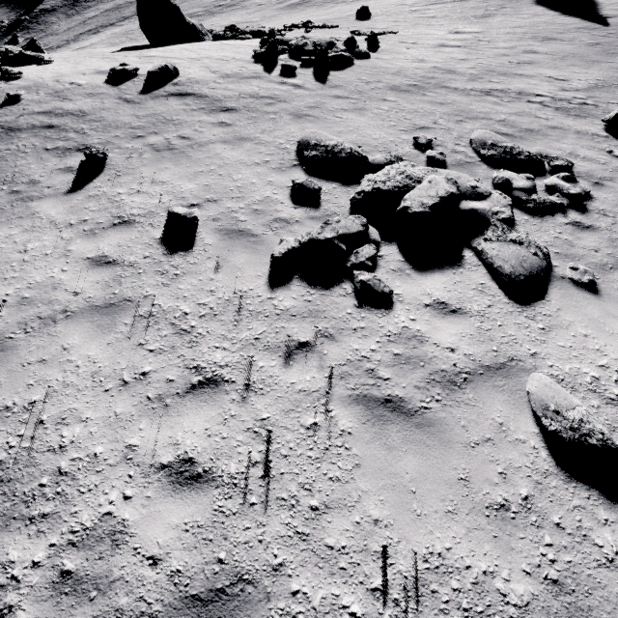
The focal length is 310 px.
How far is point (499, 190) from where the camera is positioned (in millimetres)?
7199

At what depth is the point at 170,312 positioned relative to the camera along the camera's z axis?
4840mm

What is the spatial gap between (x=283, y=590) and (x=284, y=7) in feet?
168

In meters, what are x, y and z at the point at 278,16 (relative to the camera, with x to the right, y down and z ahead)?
(-3.27, -31.43, 33.25)

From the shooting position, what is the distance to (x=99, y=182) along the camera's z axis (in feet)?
23.9

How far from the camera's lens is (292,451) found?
3.59 metres

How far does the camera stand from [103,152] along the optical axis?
303 inches

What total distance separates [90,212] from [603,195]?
11539 millimetres

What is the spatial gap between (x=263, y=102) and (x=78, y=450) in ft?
35.0

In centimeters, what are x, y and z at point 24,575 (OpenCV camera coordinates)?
(-267, 251, 290)

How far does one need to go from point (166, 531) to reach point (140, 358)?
7.16 ft

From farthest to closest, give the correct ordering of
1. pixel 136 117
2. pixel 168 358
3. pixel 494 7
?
pixel 494 7 → pixel 136 117 → pixel 168 358

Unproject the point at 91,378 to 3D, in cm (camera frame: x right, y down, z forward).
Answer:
(-293, 93, 416)

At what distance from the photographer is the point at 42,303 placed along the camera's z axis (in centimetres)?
495

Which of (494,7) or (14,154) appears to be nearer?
(14,154)

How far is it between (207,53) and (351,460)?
17.5 m

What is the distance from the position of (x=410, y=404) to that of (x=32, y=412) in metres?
4.76

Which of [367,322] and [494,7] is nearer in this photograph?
[367,322]

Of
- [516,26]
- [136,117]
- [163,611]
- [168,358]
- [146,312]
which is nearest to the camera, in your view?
[163,611]

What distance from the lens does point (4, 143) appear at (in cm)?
862

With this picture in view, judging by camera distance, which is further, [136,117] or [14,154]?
[136,117]

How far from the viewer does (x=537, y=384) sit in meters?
4.05

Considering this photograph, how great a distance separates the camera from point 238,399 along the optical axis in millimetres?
3977
